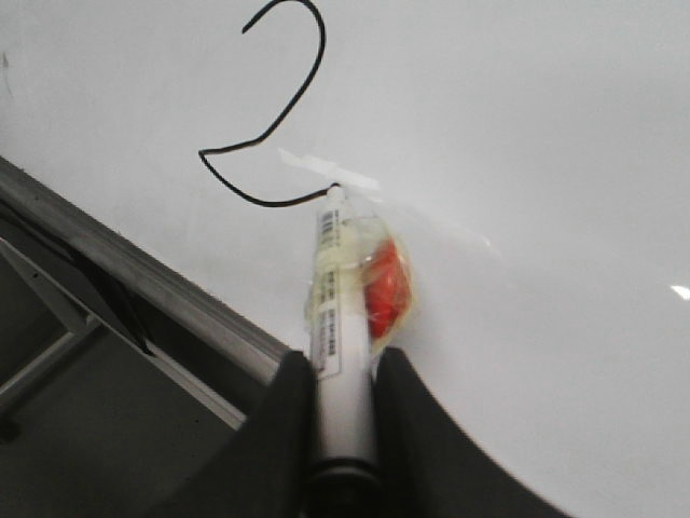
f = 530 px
Operator: Of point (181, 230) and point (529, 169), which has the smaller depth?
Robot: point (529, 169)
Operator: Give the depth of point (209, 53) relative to the camera.
Robot: roughly 0.24 meters
Operator: What's the distance from my viewpoint to point (243, 177)?
Robot: roughly 0.23 meters
Operator: What's the 3D distance point (468, 341) to point (529, 169)?
Robot: roughly 0.06 meters
Operator: How far are point (243, 177) and point (543, 346) from each other?
Robot: roughly 0.14 meters
Operator: Checking: how far is point (468, 341) from my camera right now?
Robot: roughly 0.18 meters
Operator: In the actual world, point (622, 490) is how far from point (181, 230)?
Robot: roughly 0.20 meters
